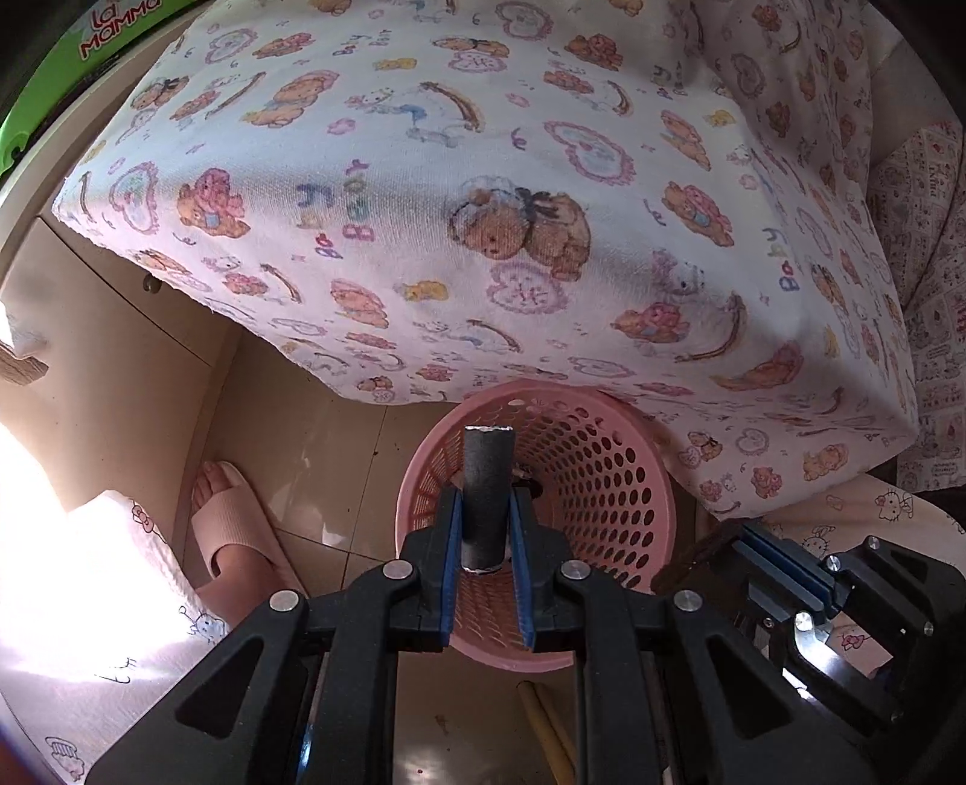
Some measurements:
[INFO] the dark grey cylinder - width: 1.5 centimetres
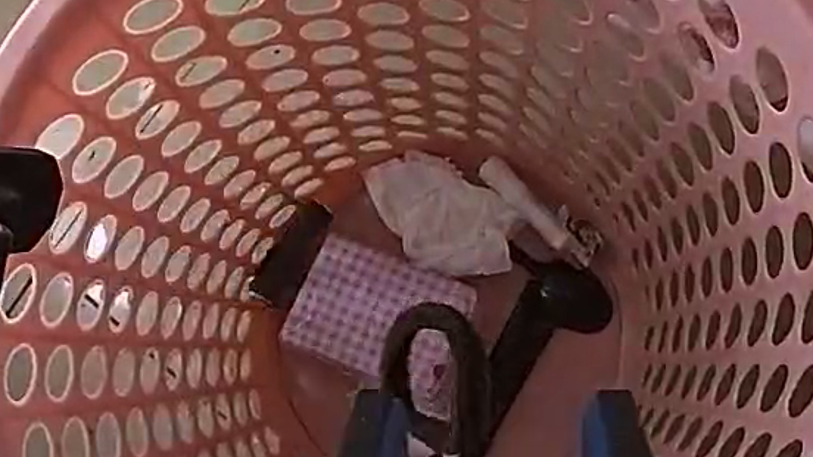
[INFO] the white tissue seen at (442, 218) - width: 4.4 centimetres
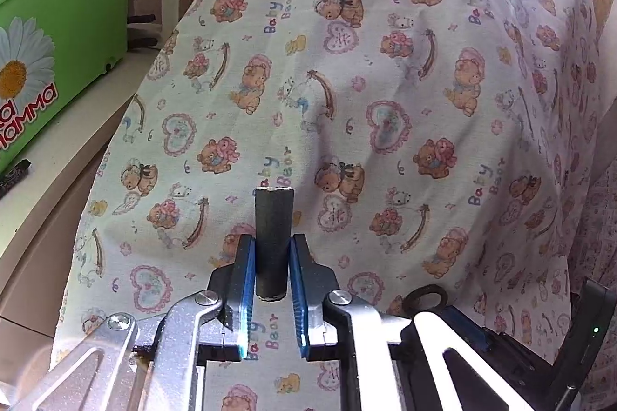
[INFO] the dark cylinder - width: 1.4 centimetres
